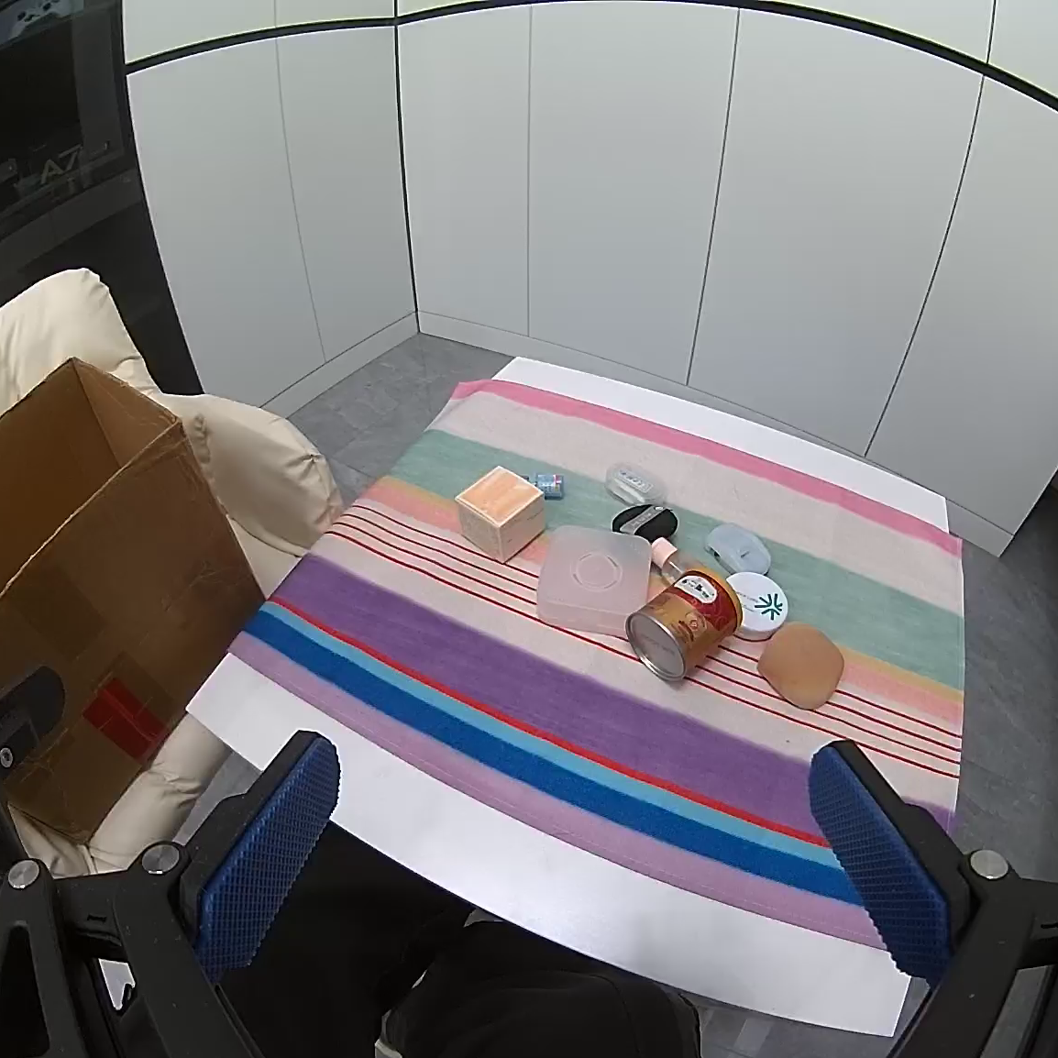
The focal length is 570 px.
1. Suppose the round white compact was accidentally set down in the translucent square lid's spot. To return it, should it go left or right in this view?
Right
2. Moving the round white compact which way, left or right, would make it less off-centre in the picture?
Left
